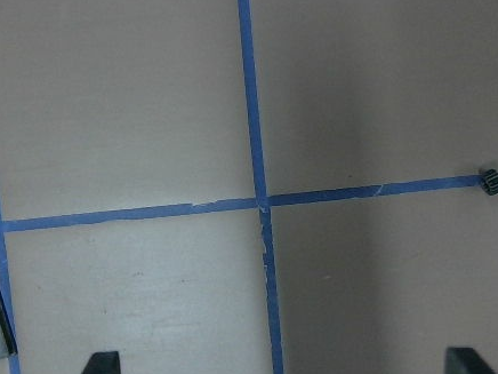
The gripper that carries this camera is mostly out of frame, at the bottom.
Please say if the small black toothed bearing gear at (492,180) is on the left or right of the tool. Right
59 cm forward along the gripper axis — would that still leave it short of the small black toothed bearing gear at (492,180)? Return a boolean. False
